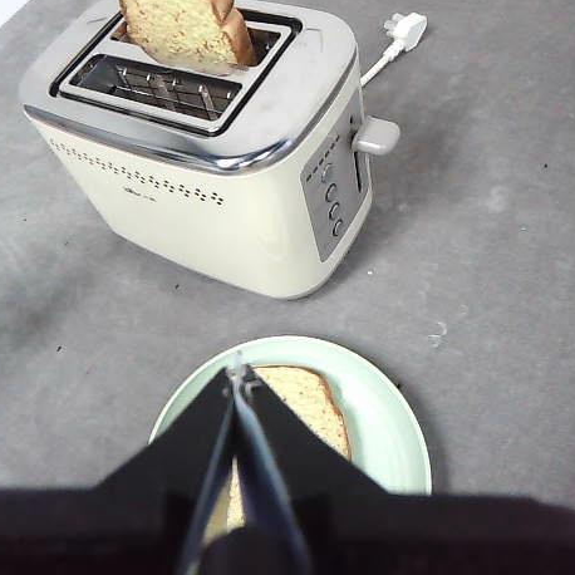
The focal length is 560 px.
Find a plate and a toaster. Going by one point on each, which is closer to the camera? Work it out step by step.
Plate: at (387, 443), depth ≈ 39.8 cm
Toaster: at (231, 172), depth ≈ 35.1 cm
Comparison: 35.1 < 39.8
Answer: toaster
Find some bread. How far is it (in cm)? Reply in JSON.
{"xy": [181, 16], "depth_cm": 41.3}
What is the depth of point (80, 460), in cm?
46.2
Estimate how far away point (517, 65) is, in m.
0.571
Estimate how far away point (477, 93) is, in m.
0.565
